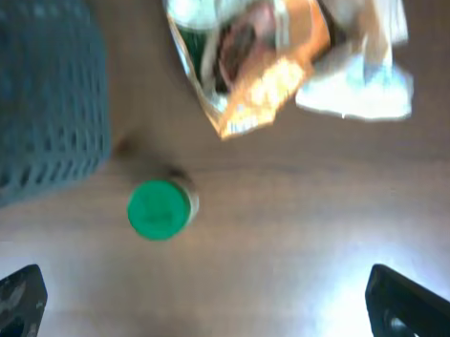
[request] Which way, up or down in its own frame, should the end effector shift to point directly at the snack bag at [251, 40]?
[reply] Up.
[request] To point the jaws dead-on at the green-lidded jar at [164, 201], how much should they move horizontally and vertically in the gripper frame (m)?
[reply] Left by 0.048 m, then down by 0.098 m.
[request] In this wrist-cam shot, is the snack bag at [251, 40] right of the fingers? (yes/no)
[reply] Yes.
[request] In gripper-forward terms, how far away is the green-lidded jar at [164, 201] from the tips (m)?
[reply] Around 0.211 m.
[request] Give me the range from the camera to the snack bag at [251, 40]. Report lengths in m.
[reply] Around 0.237 m.
